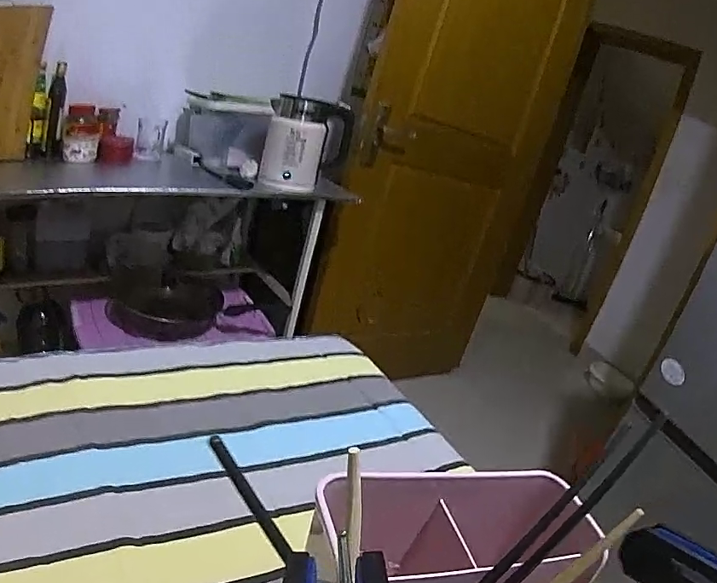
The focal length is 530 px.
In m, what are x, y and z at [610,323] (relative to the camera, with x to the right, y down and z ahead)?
(1.451, 0.115, 2.788)

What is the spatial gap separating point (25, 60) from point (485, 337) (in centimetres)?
241.3

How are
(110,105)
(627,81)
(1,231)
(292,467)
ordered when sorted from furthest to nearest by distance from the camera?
(627,81)
(110,105)
(1,231)
(292,467)

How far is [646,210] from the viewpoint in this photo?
8.482ft

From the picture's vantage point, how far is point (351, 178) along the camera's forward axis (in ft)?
4.801

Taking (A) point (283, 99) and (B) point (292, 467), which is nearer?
(B) point (292, 467)

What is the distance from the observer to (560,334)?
3.225 m

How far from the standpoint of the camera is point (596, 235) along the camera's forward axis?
12.444ft

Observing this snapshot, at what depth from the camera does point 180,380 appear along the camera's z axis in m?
0.486

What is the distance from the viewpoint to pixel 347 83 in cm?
172.4

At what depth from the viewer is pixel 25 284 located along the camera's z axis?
121.7cm

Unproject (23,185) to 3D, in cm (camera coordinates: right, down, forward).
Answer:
(-69.0, -27.1, 93.8)

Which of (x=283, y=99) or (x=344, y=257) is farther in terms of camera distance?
(x=344, y=257)

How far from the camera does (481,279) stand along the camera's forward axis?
204.5 centimetres

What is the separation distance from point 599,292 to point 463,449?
1638mm

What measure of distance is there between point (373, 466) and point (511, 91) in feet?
5.106

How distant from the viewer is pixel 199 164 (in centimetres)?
136.9

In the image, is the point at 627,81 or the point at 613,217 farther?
the point at 613,217

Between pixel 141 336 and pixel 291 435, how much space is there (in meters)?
0.903

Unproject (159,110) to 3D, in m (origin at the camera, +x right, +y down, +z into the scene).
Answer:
(-0.562, -0.561, 1.403)

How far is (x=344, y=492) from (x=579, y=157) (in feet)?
12.226

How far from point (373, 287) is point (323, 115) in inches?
25.30

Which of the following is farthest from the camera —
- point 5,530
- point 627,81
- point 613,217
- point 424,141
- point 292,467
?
point 613,217
